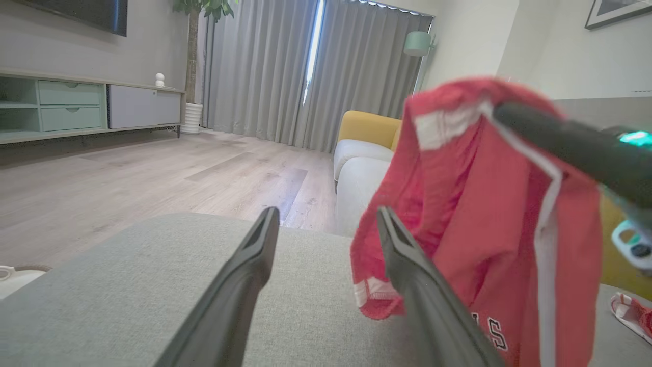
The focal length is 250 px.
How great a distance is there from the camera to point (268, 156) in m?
2.673

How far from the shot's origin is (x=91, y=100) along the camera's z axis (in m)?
1.580

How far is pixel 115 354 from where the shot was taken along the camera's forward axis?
19.3 centimetres

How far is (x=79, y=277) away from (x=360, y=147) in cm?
196.3

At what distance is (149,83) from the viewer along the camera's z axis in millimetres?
2488

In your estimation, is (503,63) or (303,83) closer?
(503,63)

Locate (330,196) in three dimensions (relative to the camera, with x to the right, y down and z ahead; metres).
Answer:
(0.033, 0.010, 1.840)

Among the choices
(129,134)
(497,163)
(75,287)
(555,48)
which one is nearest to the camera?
(497,163)

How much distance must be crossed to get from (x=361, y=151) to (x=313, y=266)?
65.19 inches

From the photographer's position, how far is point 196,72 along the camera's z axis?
10.637 feet

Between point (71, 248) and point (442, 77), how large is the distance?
9.996 feet

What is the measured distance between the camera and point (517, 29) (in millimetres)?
1574

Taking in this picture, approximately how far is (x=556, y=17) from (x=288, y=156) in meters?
2.480

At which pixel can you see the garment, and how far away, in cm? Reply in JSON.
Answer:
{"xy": [474, 204], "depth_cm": 14.8}

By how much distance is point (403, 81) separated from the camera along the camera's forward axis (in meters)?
3.422

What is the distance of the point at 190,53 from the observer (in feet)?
9.006

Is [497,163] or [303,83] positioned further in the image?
[303,83]

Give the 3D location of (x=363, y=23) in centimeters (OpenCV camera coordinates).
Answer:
(49.4, -226.0, 322.9)
